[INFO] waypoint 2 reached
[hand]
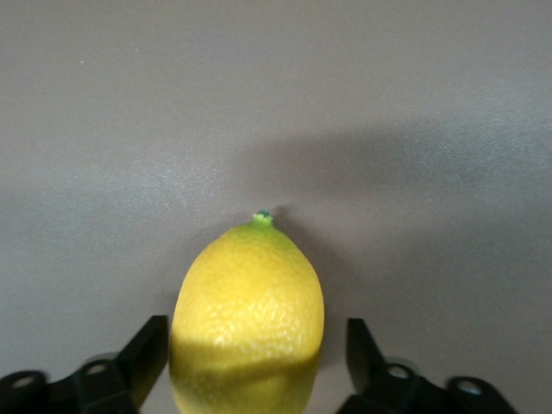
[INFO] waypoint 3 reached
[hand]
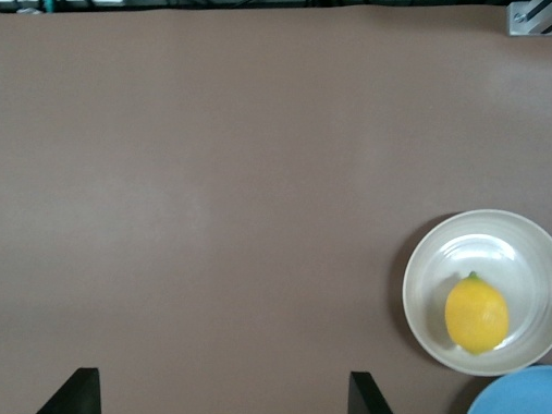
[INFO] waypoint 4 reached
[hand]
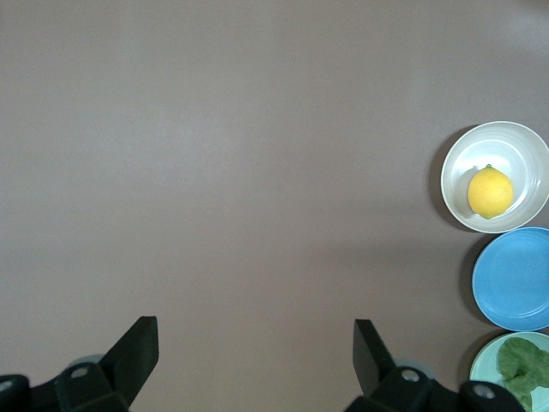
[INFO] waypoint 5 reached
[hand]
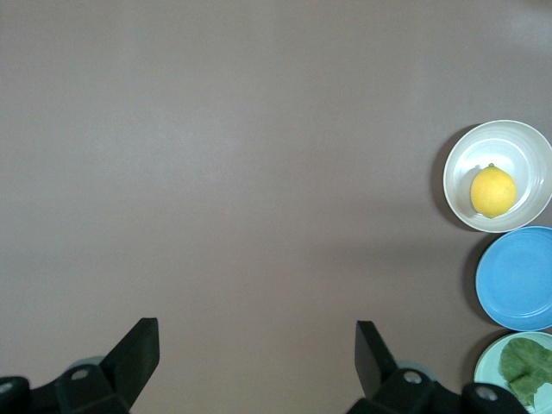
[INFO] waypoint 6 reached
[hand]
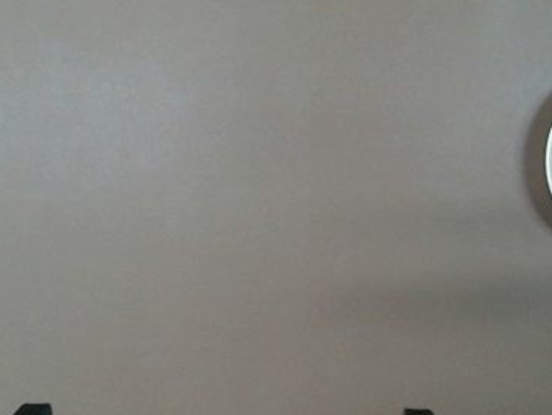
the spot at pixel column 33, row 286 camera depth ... 63 cm.
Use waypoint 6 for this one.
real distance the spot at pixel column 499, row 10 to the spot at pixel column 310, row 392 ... 45 cm.
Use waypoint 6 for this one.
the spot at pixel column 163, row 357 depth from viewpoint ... 64 cm.
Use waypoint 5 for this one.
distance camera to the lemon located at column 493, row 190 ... 55 cm.
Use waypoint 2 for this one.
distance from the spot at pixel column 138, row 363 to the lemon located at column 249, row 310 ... 5 cm.
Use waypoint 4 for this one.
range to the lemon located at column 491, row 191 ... 55 cm.
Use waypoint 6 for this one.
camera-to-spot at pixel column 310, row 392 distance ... 64 cm.
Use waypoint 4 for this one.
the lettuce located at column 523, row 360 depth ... 62 cm.
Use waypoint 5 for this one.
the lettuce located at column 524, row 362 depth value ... 62 cm.
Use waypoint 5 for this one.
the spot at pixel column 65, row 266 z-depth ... 64 cm.
